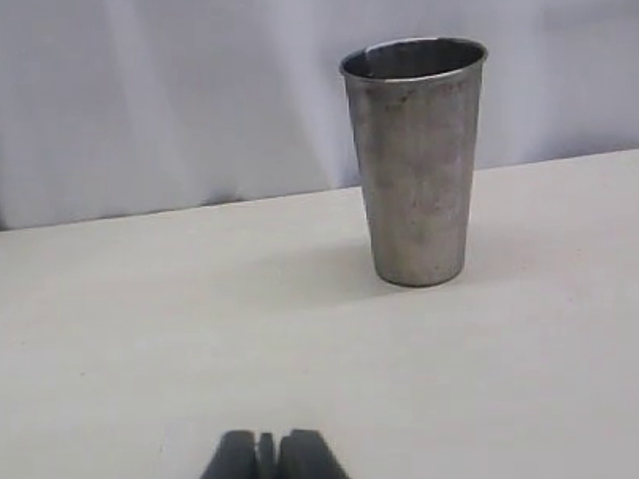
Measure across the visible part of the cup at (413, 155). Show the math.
Actual size ≈ 16.3 cm
Endpoints: (413, 38), (413, 286)
Apparent size = 286 - 38 = 248 px
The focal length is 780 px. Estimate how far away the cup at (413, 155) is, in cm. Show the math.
Depth = focal length * actual size / apparent size = 780 * 16.3 / 248 = 51.3 cm
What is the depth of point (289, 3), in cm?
61.9
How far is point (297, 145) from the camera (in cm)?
67.6
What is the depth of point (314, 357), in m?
0.47
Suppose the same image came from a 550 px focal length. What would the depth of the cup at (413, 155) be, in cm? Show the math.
Depth = focal length * actual size / apparent size = 550 * 16.3 / 248 = 36.1 cm
